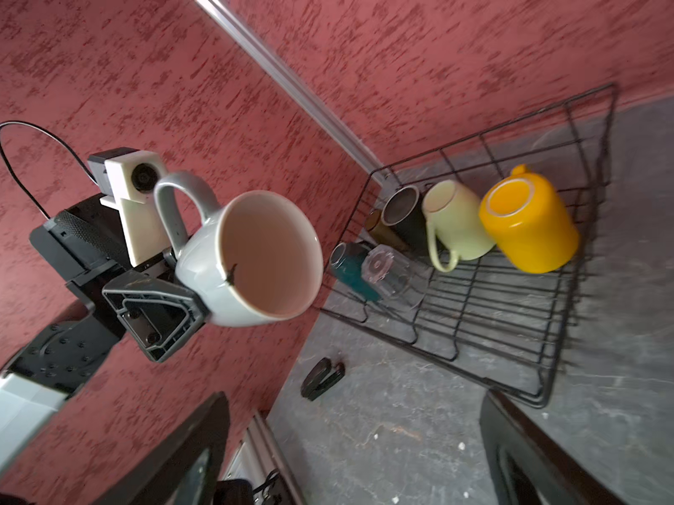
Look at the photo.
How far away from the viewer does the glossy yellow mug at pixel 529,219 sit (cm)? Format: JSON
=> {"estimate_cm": 29.4}
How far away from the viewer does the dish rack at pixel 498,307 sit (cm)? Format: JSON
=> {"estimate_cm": 39.4}
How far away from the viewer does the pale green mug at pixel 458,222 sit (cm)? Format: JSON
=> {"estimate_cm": 39.1}
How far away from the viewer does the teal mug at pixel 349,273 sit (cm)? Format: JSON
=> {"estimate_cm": 52.0}
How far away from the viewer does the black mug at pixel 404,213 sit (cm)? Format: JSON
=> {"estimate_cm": 46.6}
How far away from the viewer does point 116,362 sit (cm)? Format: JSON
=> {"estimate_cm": 61.6}
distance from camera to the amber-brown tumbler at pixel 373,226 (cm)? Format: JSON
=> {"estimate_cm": 55.9}
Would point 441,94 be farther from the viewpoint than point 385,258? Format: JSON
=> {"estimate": true}
